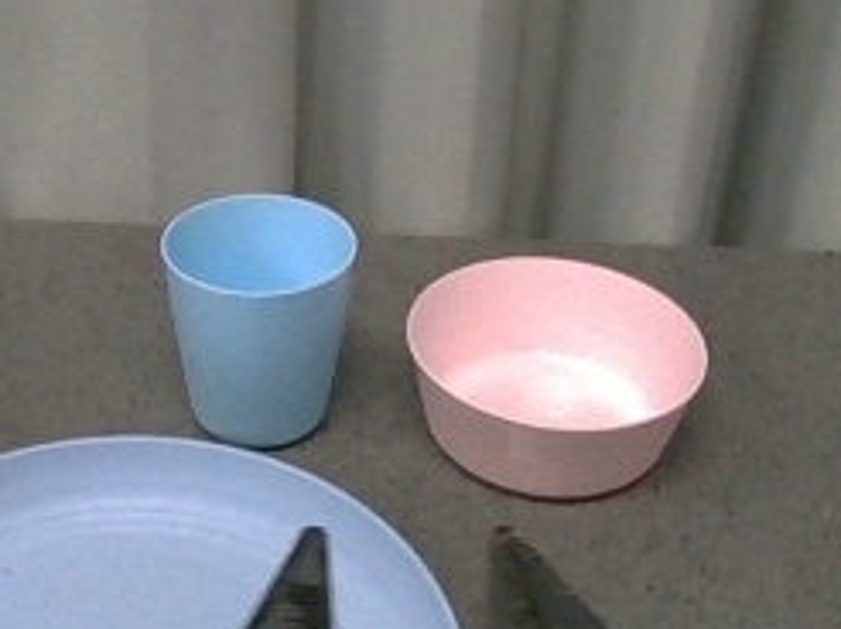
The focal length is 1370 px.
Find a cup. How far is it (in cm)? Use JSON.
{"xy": [258, 264], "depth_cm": 57.6}
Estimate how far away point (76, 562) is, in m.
0.49
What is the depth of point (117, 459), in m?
0.51
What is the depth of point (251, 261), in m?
0.58
